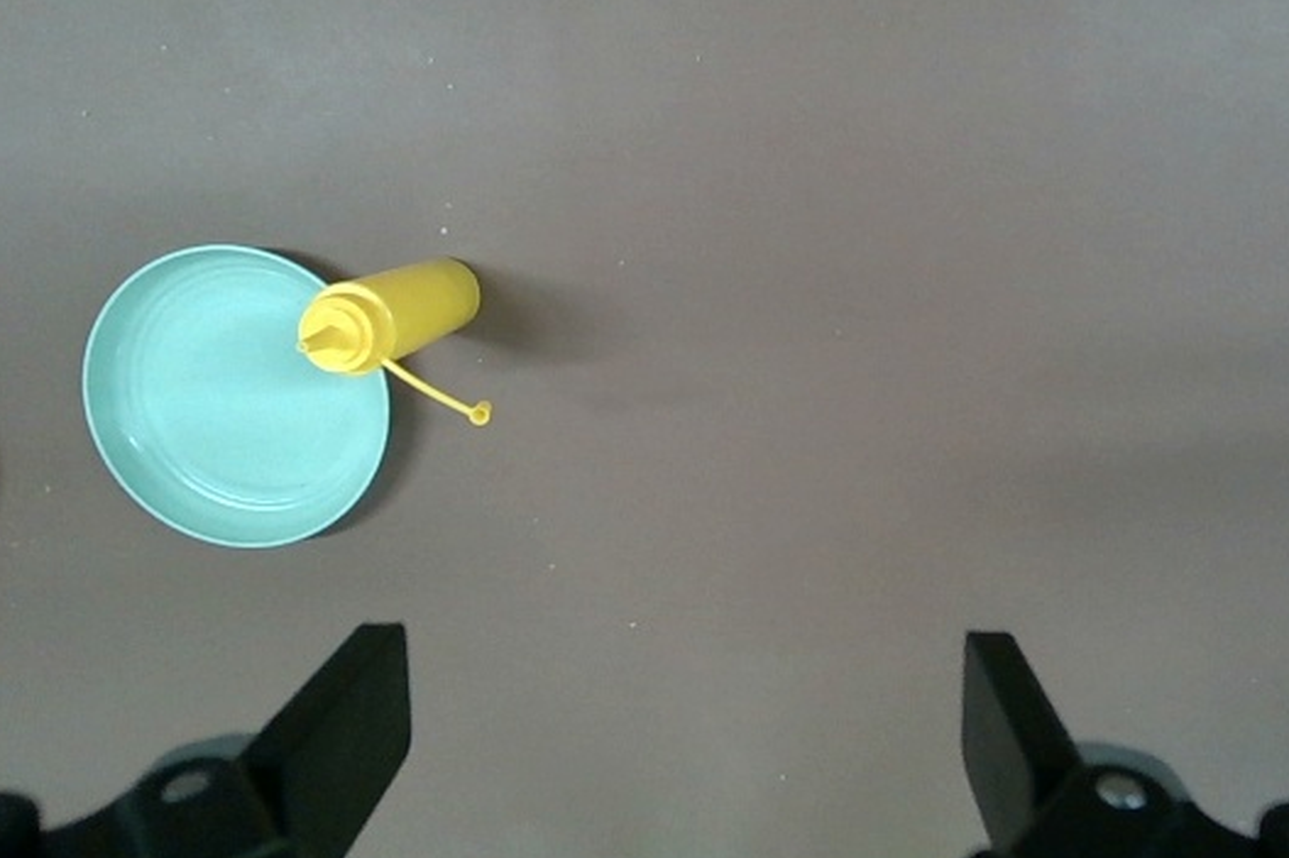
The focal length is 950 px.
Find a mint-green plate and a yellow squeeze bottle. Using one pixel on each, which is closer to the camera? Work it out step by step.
Mint-green plate: at (243, 443), depth ≈ 62.3 cm
Yellow squeeze bottle: at (363, 326), depth ≈ 46.5 cm
Depths: 46.5 < 62.3
Closer: yellow squeeze bottle
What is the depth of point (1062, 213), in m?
0.589
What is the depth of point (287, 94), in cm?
59.3
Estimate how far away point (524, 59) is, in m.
0.585
